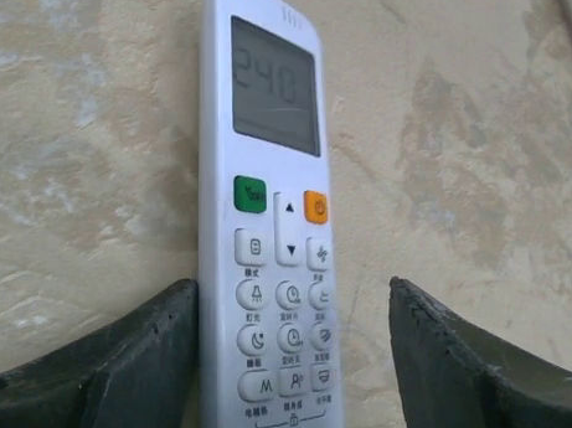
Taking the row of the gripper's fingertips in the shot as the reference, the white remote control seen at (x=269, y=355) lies below it.
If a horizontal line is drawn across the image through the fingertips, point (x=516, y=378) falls below it.
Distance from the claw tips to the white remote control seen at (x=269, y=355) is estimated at 0.7 inches.
